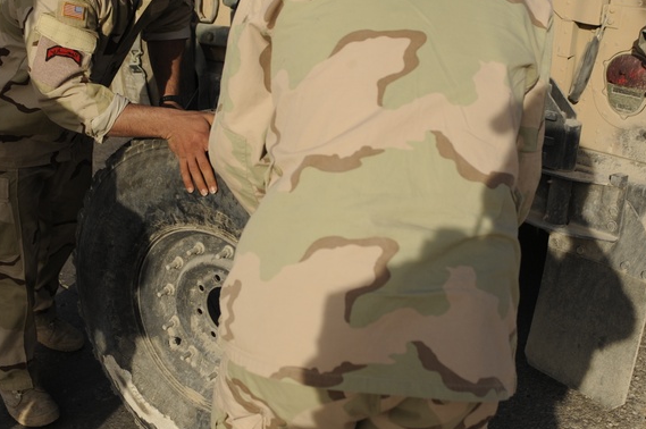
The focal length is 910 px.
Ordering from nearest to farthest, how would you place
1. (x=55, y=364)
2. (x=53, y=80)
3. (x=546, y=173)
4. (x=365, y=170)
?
(x=365, y=170) < (x=53, y=80) < (x=546, y=173) < (x=55, y=364)

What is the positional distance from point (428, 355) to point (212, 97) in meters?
2.05

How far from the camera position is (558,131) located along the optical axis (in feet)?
8.44

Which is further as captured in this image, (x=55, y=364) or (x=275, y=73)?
(x=55, y=364)

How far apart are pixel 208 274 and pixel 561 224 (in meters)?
1.09

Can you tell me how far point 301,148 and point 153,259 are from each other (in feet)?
3.71

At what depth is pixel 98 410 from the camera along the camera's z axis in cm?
310

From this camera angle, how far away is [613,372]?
114 inches

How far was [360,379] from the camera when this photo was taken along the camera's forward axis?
159 centimetres

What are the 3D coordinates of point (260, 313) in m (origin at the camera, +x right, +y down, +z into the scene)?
(-0.11, 0.18, 1.63)

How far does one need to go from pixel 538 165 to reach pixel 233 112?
63 centimetres

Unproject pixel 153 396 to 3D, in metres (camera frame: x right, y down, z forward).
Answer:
(-0.50, 0.54, 2.70)

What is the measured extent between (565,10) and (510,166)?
53.4 inches

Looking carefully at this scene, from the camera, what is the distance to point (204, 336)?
2647 millimetres

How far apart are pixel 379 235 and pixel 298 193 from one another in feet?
0.54

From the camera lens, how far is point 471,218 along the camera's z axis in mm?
1553

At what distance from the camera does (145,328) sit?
2691 mm

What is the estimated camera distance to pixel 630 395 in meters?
3.20

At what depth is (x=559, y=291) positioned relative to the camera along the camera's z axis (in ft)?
9.55

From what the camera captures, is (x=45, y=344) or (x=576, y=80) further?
(x=45, y=344)

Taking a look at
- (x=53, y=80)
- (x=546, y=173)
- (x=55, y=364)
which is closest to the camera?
(x=53, y=80)

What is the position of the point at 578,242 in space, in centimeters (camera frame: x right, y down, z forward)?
(79, 8, 283)

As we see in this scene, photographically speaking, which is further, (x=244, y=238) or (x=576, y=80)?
(x=576, y=80)
